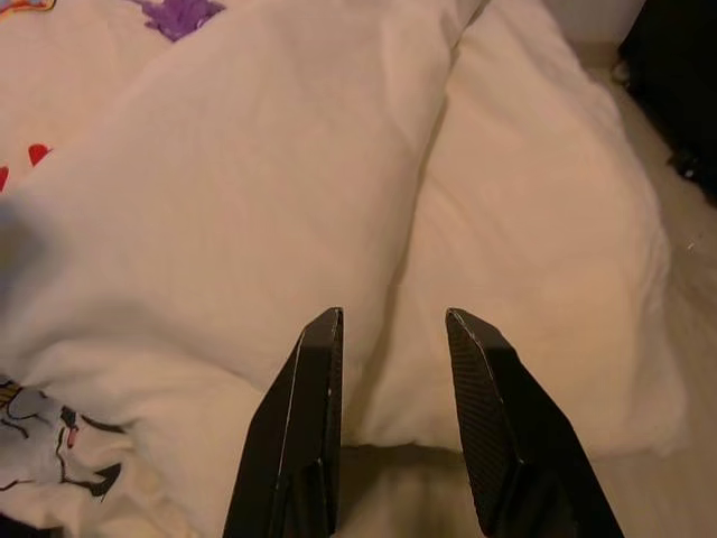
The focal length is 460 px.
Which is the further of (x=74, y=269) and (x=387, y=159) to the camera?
(x=387, y=159)

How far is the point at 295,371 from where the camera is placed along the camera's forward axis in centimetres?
8.4

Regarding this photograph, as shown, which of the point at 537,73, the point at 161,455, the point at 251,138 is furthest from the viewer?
the point at 537,73

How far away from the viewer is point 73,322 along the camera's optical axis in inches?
8.69

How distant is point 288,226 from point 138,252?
7.5 centimetres

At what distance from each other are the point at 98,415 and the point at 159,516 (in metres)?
0.06

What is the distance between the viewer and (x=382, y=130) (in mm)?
290

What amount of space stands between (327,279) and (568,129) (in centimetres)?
21.4

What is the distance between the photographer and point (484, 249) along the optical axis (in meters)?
0.28

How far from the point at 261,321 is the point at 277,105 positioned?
13.5 centimetres

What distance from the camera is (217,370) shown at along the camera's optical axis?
0.698ft

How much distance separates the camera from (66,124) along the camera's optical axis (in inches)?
12.95

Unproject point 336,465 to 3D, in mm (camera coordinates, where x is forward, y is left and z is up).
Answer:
(78, 3, -34)

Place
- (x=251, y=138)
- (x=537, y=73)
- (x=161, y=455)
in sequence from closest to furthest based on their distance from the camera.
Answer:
(x=161, y=455) < (x=251, y=138) < (x=537, y=73)

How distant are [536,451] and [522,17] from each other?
456mm

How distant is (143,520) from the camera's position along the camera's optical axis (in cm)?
24.3

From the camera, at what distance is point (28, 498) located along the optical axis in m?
0.27

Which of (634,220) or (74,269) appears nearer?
(74,269)

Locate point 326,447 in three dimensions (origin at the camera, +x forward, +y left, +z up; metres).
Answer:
(0.072, 0.005, -0.028)

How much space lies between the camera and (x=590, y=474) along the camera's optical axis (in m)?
0.07

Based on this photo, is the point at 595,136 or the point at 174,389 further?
the point at 595,136

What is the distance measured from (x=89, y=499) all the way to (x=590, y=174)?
1.189ft

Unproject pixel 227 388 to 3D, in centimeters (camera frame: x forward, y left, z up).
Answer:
(21.1, 5.9, -5.6)
